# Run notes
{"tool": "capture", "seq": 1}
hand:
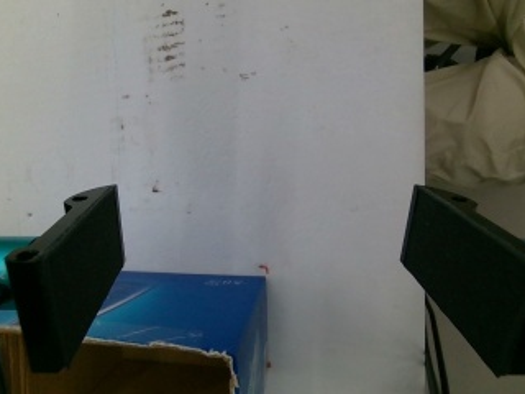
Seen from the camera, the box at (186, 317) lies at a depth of 24 cm.
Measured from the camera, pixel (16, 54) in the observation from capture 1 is 37 cm away.
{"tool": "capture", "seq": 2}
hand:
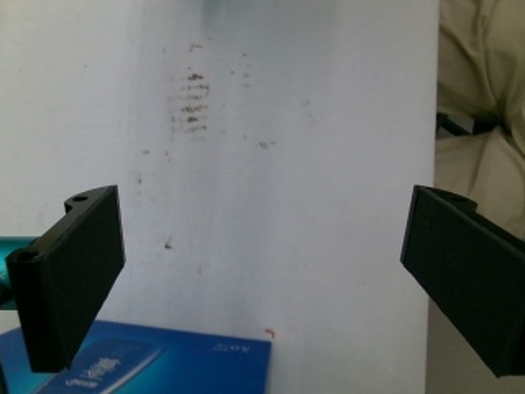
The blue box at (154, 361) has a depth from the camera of 29 cm.
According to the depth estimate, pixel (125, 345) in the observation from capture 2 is 31 cm from the camera.
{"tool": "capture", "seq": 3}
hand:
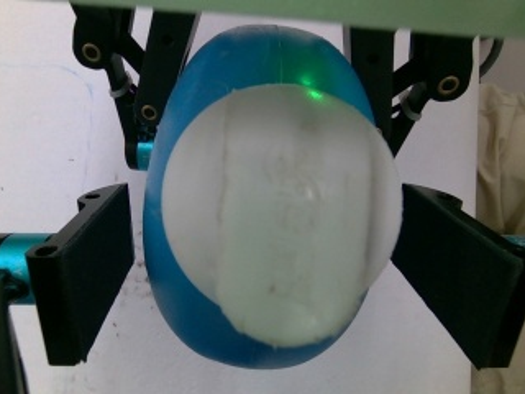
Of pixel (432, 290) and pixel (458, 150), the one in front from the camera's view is pixel (432, 290).
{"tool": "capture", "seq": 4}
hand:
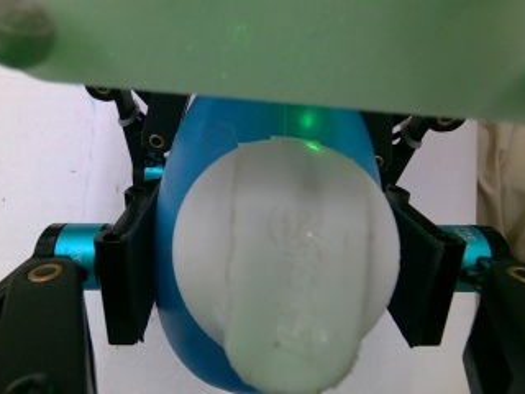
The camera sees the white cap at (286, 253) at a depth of 6 cm.
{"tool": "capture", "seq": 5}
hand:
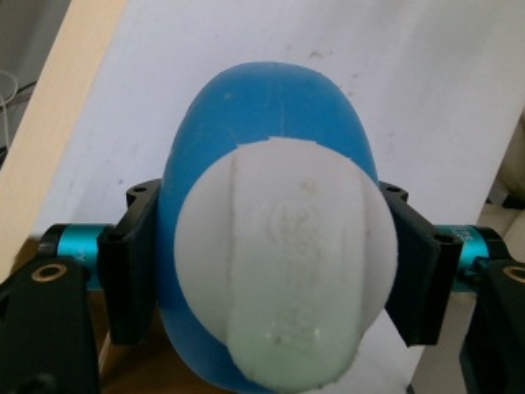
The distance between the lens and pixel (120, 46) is 46 cm.
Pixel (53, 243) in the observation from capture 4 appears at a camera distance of 8 cm.
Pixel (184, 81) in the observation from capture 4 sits 5 cm from the camera.
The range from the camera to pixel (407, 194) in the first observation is 33 cm.
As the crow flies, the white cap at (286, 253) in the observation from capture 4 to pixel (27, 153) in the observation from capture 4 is 29 cm.
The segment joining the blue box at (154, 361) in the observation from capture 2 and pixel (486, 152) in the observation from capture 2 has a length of 46 cm.
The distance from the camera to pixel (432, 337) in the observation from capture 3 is 27 cm.
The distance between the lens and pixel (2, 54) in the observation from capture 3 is 27 cm.
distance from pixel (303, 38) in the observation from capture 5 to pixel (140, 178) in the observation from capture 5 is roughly 27 cm
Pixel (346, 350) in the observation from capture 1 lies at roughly 34 cm from the camera.
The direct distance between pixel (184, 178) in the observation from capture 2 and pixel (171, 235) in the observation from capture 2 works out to 6 cm.
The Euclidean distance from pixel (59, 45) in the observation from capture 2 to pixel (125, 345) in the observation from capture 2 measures 33 cm.
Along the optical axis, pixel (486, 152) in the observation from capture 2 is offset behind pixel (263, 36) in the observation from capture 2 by 10 cm.
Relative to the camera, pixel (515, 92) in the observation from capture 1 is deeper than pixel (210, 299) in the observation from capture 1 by 15 cm.
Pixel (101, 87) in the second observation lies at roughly 38 cm from the camera.
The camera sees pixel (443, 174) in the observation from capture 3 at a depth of 28 cm.
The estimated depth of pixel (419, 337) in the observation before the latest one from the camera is 8 cm.
